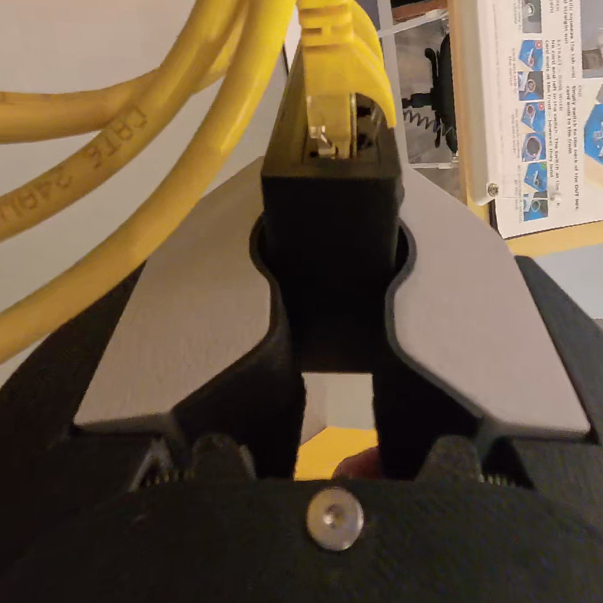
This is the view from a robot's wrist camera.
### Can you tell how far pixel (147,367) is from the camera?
Close to 7.4 centimetres.

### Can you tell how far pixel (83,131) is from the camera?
Close to 7.5 centimetres.

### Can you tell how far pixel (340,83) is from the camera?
Close to 7.6 centimetres.

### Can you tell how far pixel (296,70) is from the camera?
Close to 9.6 centimetres.

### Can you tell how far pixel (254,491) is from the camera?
Close to 5.8 centimetres.

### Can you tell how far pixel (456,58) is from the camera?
Close to 36.3 centimetres.

